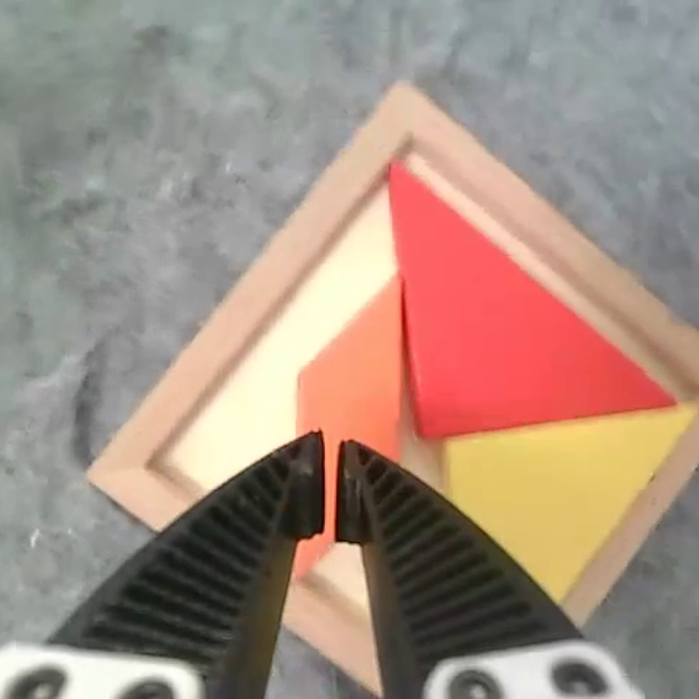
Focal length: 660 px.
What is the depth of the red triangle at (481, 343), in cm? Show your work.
Physical size ~ 4.7 cm
Edges: (416, 421), (535, 281)
Size in the image = sqrt((535 - 416)**2 + (421 - 281)**2) = 184 px
Distance = focal length * physical size / size in the image = 660 * 4.7 / 184 = 16.9 cm
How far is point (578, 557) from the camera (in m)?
0.168
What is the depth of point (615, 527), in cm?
16.9
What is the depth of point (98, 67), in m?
0.167
